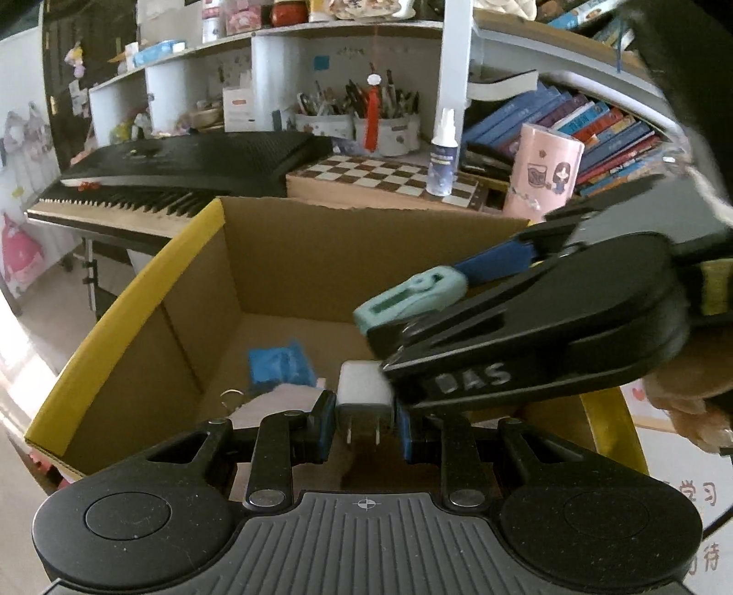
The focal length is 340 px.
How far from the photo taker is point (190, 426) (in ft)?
0.71

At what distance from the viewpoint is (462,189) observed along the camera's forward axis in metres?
0.45

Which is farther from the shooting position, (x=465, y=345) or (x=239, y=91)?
(x=239, y=91)

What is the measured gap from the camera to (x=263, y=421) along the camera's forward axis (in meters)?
0.09

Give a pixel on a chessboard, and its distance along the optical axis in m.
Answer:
(390, 176), 0.469 m

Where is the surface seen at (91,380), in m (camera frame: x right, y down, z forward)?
(-0.128, 0.030, 0.118)

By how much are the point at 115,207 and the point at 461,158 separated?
645 millimetres

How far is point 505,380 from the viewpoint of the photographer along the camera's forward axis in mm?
78

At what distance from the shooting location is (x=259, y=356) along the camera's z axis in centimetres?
23.8

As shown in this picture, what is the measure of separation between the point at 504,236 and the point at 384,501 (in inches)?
8.41

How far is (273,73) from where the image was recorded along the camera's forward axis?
1.977 ft

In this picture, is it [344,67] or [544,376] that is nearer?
[544,376]

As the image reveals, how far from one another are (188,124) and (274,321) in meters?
0.83

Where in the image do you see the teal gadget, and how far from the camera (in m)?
(410, 298), 0.182 m

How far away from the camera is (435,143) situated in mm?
379

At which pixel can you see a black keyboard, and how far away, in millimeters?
[183,170], 542 millimeters

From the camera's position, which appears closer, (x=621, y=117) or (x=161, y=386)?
(x=161, y=386)

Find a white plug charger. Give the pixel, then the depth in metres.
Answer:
(364, 394), 0.122 metres

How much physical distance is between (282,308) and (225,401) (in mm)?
99

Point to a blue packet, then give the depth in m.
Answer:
(280,362), 0.237 m

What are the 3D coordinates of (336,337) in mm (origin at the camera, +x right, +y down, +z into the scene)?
(-27, 19, 291)

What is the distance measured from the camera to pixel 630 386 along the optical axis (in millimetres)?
252

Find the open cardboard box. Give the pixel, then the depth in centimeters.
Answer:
(376, 256), 25.1 centimeters
